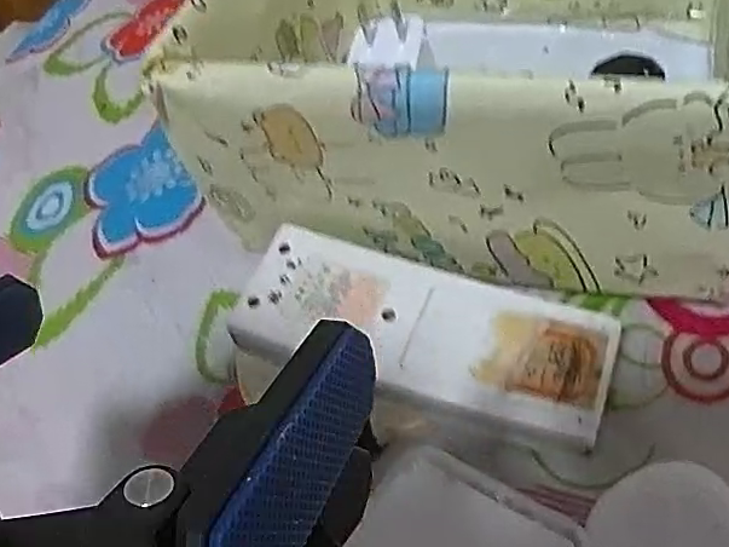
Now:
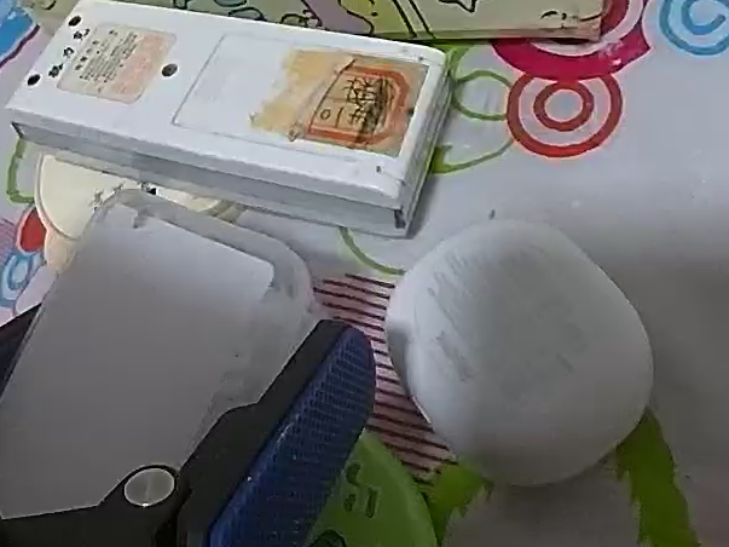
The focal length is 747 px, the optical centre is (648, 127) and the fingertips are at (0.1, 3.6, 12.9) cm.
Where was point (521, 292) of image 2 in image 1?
[694, 522]
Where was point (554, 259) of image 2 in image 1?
[716, 498]
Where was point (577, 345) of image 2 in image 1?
out of view
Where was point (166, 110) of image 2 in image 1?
[392, 354]
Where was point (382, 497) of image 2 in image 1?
out of view
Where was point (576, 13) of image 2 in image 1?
[721, 291]
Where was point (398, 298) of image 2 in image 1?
[596, 516]
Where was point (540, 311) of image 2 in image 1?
[707, 535]
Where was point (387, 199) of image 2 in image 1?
[585, 442]
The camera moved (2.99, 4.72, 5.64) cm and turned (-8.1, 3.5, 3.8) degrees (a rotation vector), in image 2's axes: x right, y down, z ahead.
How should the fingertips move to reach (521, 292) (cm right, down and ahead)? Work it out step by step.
In image 1: (694, 522)
Lens distortion: too large to triangulate
Estimated depth ≈ 13.7 cm
Right of the camera = (x - centre x) · depth / focal length = (521 - 648) · 13.7 / 747 = -2.3 cm
Down from the camera = (y - centre y) · depth / focal length = (292 - 127) · 13.7 / 747 = 3.0 cm
Offset = (right, down, depth) - fingertips = (-2.3, 3.0, 13.7) - (0.1, 3.6, 12.9) = (-2.4, -0.6, 0.8) cm
Between the fingers? maybe
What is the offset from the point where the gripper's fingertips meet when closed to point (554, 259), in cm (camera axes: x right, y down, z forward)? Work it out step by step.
In image 1: (716, 498)
Lens distortion: too large to triangulate
Estimated depth ≈ 14.2 cm
Right of the camera = (x - centre x) · depth / focal length = (554 - 648) · 14.2 / 747 = -1.8 cm
Down from the camera = (y - centre y) · depth / focal length = (259 - 127) · 14.2 / 747 = 2.5 cm
Offset = (right, down, depth) - fingertips = (-1.8, 2.5, 14.2) - (0.1, 3.6, 12.9) = (-1.9, -1.1, 1.3) cm
Between the fingers? no
